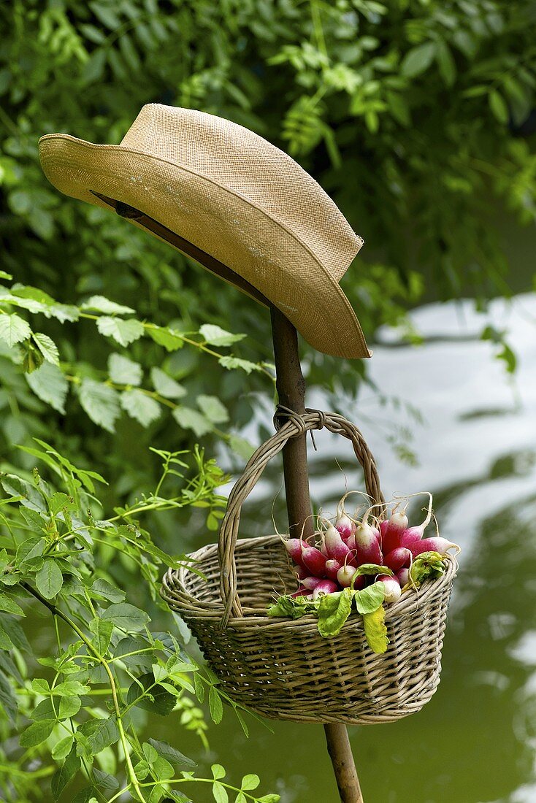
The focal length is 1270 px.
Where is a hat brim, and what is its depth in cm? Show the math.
Pixel: (213, 233)
Edge pixels: (49, 134), (369, 351)
Size in the image = sqrt((369 - 49)^2 + (351 - 134)^2) = 387 px
Physical size ≈ 34.0 cm
Depth = focal length * physical size / size in the image = 1270 * 34.0 / 387 = 111.6 cm
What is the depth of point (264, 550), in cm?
137.9
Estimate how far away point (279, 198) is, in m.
1.131
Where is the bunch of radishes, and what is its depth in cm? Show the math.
Pixel: (362, 551)
Edge pixels: (296, 565), (450, 541)
Size in the image = sqrt((450 - 296)^2 + (565 - 541)^2) = 156 px
Physical size ≈ 14.4 cm
Depth = focal length * physical size / size in the image = 1270 * 14.4 / 156 = 117.2 cm
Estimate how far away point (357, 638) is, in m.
1.092
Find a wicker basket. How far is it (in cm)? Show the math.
Pixel: (299, 647)
Edge pixels: (219, 536), (407, 714)
Size in the image = sqrt((407 - 219)^2 + (714 - 536)^2) = 259 px
Physical size ≈ 23.0 cm
Depth = focal length * physical size / size in the image = 1270 * 23.0 / 259 = 112.8 cm
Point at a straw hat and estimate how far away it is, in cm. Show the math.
Pixel: (225, 212)
Edge pixels: (47, 135), (369, 352)
Size in the image = sqrt((369 - 47)^2 + (352 - 135)^2) = 388 px
Physical size ≈ 34.5 cm
Depth = focal length * physical size / size in the image = 1270 * 34.5 / 388 = 112.9 cm
